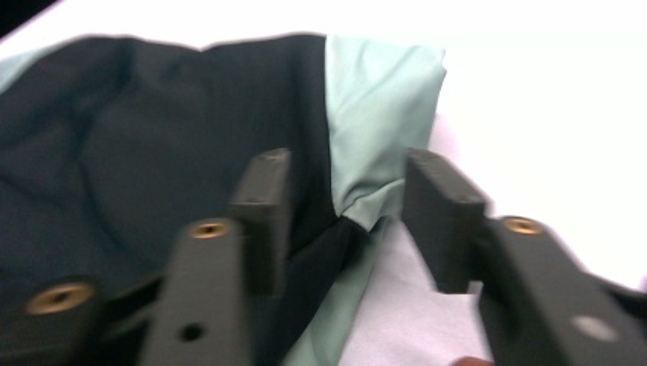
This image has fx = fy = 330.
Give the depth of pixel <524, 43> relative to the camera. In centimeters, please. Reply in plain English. Pixel <524, 43> lies at roughly 18.9cm from the camera.
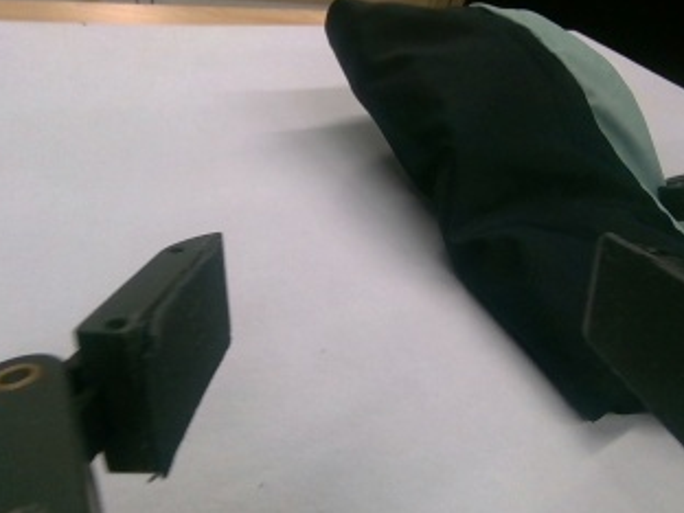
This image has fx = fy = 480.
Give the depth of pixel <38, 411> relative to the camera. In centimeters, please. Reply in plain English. Pixel <38, 411> lies at roughly 5.7cm from the camera.
